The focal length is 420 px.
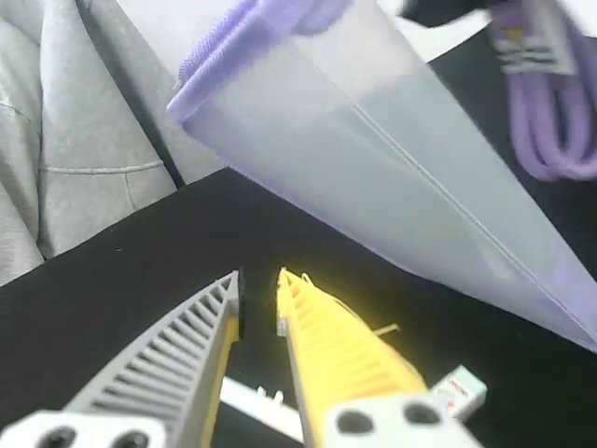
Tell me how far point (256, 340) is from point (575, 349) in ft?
0.640

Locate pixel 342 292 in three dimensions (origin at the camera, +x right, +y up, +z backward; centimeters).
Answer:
(4.1, -5.5, -31.4)

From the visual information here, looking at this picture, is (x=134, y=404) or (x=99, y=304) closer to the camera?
(x=134, y=404)

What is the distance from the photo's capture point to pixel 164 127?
1.735ft

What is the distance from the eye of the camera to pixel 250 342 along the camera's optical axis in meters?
0.298

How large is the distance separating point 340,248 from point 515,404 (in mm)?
166

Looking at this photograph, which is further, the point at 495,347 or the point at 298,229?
the point at 298,229

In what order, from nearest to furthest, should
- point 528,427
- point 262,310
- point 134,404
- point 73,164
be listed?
1. point 134,404
2. point 528,427
3. point 262,310
4. point 73,164

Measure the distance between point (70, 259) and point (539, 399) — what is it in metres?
0.389

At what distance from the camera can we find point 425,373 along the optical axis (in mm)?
253

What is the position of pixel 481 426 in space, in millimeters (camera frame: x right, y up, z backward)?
(101, -108, -222)

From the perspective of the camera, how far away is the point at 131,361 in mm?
90

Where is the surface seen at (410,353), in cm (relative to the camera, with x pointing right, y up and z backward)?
(7.6, -8.4, -26.5)

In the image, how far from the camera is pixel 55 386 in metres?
0.296

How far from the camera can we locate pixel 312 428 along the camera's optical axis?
0.081 metres

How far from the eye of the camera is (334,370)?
9.4 cm

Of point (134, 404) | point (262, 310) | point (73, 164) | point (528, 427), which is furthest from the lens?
point (73, 164)

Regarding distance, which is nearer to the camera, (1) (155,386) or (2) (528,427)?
(1) (155,386)

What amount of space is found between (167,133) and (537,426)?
47.4 centimetres

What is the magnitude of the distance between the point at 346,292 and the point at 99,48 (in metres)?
0.369

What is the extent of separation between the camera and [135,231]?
16.66 inches
